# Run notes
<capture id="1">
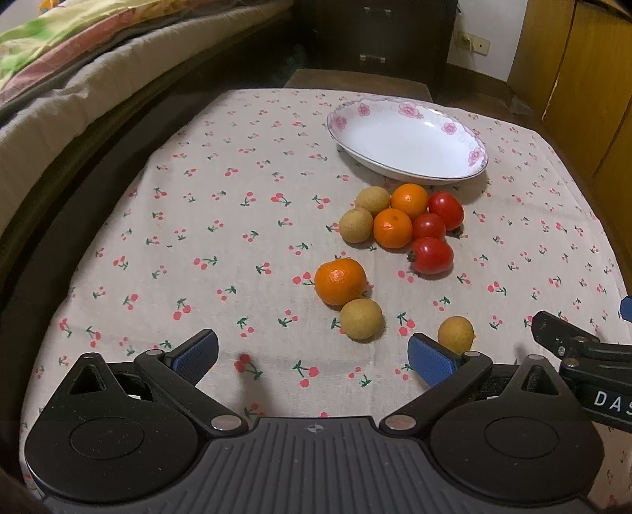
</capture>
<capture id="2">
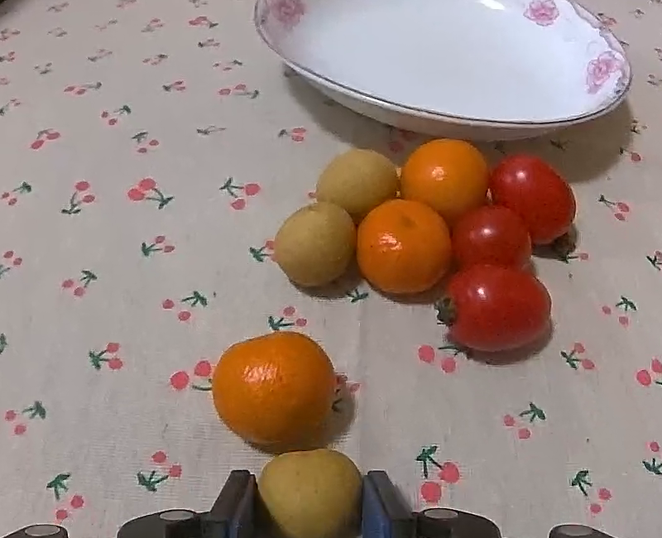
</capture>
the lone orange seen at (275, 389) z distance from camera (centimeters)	16.5
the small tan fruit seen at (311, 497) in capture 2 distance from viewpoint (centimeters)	14.2
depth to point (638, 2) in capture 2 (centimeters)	40.6
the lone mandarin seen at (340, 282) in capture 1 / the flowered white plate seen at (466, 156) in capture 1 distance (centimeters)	24.6
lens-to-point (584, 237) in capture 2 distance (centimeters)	24.5
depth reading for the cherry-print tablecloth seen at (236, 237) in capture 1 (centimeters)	24.4
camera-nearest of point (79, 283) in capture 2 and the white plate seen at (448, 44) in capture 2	point (79, 283) in capture 2
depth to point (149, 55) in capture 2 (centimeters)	32.2
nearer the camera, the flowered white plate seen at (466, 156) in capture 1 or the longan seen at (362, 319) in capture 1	longan
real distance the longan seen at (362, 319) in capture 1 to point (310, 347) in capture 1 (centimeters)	3.9
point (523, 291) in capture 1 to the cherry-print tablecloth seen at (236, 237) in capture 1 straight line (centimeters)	26.0
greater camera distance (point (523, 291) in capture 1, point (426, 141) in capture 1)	point (426, 141) in capture 1
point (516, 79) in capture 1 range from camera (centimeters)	100.2
